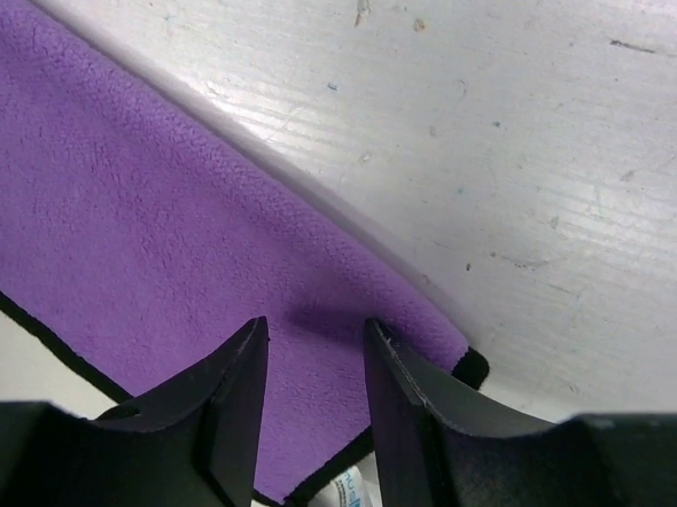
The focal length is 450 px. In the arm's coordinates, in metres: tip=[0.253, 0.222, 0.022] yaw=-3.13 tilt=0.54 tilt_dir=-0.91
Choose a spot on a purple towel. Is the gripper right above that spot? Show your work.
Purple towel: at (94, 203)
Where the gripper would land: (322, 316)
Error right in the image ≈ -0.093 m
Error up in the image ≈ 0.030 m
Image right, in the arm's axes = (cos(yaw), sin(yaw)) = (cos(-3.13), sin(-3.13)) = (-1.000, -0.012)
Image up, in the arm's axes = (-sin(yaw), cos(yaw)) = (0.012, -1.000)
Move = error right × image right + error up × image up = -0.093 × (-1.000, -0.012) + 0.030 × (0.012, -1.000) = (0.093, -0.029) m
Target = tip + move = (0.253, 0.222) + (0.093, -0.029) = (0.346, 0.193) m
Length of the move = √(0.093² + (-0.029)²) = 0.097 m
Lined up (within 0.02 m)? 0.097 ≥ 0.02, so no
